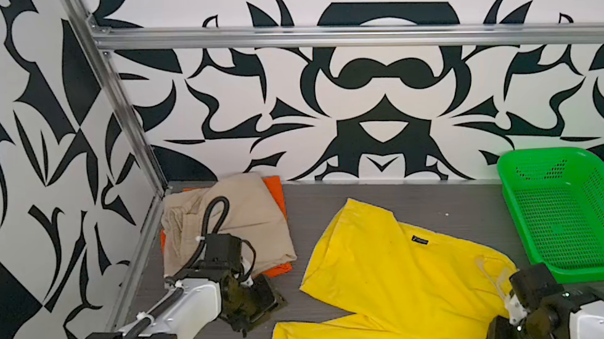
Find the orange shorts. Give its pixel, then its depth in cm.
(190, 190), 115.6 cm
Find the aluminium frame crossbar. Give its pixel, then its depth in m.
(405, 37), 0.956 m
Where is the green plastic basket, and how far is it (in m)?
(575, 221), 1.161 m
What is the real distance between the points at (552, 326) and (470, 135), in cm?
65.5
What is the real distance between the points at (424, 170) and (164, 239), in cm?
66.8
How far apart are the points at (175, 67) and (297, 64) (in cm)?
27.0
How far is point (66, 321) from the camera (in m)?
0.899
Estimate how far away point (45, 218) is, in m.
0.847
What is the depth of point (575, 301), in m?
0.638
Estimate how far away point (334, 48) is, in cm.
100.7
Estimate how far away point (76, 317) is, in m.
0.922
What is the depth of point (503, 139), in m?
1.207
